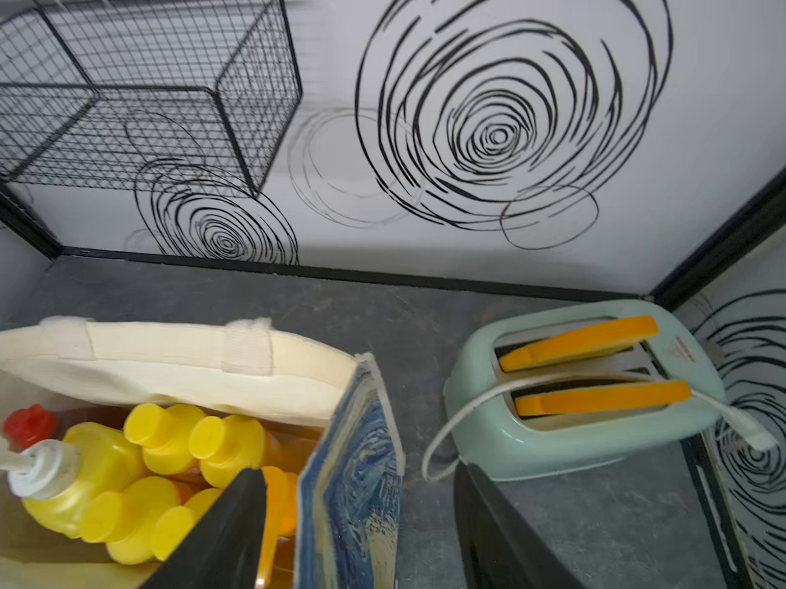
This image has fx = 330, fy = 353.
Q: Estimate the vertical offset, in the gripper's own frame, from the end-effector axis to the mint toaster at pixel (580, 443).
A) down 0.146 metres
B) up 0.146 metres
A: A) down 0.146 metres
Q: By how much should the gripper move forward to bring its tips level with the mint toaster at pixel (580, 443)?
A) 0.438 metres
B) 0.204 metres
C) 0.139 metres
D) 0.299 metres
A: C) 0.139 metres
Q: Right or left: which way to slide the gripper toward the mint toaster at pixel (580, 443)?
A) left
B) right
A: B) right
